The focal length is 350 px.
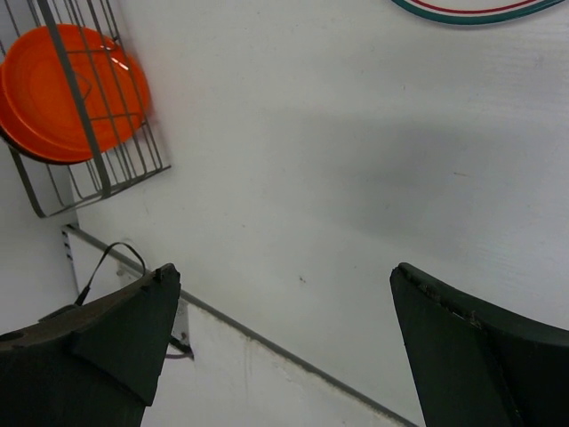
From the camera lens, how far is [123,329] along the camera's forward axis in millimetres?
97

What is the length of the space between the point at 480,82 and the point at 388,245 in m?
0.150

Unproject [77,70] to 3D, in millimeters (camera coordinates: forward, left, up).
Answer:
(408, 249, 171)

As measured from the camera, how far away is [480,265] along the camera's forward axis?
0.914 feet

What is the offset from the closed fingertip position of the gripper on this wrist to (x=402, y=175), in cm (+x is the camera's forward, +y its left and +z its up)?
(14.6, -9.8, 5.7)

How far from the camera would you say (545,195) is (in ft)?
0.785

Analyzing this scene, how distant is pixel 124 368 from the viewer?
98mm

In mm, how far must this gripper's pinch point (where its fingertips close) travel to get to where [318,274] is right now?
239

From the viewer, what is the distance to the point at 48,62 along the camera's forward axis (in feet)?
1.297

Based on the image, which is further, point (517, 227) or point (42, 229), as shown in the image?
point (42, 229)

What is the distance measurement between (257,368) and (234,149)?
0.308 m

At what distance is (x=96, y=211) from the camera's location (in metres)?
0.658

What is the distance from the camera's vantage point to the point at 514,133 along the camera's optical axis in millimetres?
240

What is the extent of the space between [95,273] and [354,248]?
61.2cm

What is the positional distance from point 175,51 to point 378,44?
0.252m

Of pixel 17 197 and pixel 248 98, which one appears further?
pixel 17 197

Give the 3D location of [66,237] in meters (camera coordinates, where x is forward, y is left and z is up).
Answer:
(0.777, 0.500, -0.047)

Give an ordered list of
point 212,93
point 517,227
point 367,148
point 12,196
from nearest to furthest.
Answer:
point 517,227 < point 367,148 < point 212,93 < point 12,196

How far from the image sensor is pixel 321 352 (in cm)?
41.5

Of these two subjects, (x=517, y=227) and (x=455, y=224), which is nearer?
(x=517, y=227)

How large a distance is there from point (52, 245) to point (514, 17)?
0.923 metres

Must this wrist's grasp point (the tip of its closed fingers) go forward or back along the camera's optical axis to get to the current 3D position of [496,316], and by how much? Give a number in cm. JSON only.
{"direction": "back", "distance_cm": 6.2}

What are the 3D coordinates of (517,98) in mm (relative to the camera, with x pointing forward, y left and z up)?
(232, -154, 79)

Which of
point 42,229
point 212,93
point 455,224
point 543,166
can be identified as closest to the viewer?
point 543,166

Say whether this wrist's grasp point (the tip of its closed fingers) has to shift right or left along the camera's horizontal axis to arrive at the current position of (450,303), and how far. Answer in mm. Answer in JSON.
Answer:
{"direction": "right", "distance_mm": 47}

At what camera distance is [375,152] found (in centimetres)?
30.3

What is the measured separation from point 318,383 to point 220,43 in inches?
16.07
